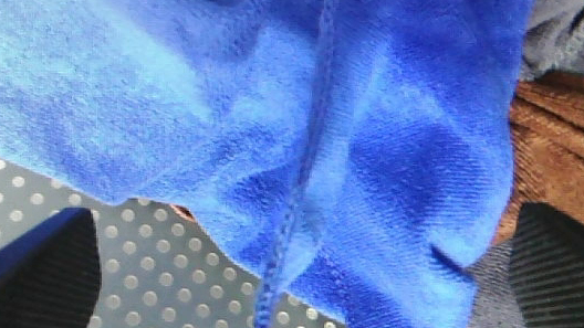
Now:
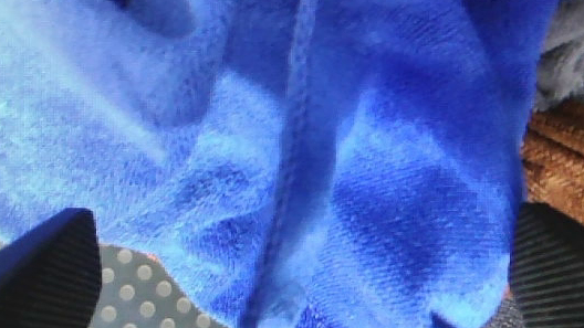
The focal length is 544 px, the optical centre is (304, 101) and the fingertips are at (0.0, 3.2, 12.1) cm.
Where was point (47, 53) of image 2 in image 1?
[115, 23]
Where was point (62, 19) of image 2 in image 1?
out of view
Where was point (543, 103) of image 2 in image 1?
[529, 73]
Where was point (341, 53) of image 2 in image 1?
[358, 24]
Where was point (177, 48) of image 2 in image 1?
[231, 13]
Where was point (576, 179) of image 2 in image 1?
[557, 139]
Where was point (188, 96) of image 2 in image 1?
[235, 56]
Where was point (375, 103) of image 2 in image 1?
[385, 70]
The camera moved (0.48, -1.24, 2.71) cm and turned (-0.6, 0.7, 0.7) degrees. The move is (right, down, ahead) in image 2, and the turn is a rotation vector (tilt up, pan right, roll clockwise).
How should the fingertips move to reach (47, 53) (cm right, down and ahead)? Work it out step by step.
Same point in image 1: (115, 23)
Lens distortion: small
With the camera's turn undone = (115, 23) rotated by (0.6, -0.7, -0.7) degrees = (106, 19)
Shift in x = 106 - 47 = 59 px
Pixels from centre = 106 - 304 = -198 px
Depth = (focal length * move right - pixels from centre * move ahead) / shift = (544 * 0.48 - (-198) * 2.71) / 59 = (261.12 - (-536.58)) / 59 = 797.7 / 59 = 13.5 cm
Right of the camera = (x - centre x) * depth / focal length = (47 - 304) * 13.5 / 544 = -6.4 cm
Down from the camera = (y - centre y) * depth / focal length = (53 - 101) * 13.5 / 544 = -1.2 cm
From the fingertips = (right, down, depth) - fingertips = (-6.4, -1.2, 13.5) - (0.0, 3.2, 12.1) = (-6.4, -4.4, 1.4) cm
Is that point where the fingertips would close? no
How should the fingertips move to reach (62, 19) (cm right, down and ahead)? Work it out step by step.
Same point in image 1: out of view, so can't triangulate
Estimated depth: about 11.5 cm
Right of the camera = (x - centre x) * depth / focal length = (62 - 304) * 11.5 / 544 = -5.1 cm
Down from the camera = (y - centre y) * depth / focal length = (19 - 101) * 11.5 / 544 = -1.7 cm
From the fingertips = (right, down, depth) - fingertips = (-5.1, -1.7, 11.5) - (0.0, 3.2, 12.1) = (-5.1, -4.9, -0.6) cm
Is that point where the fingertips would close? no
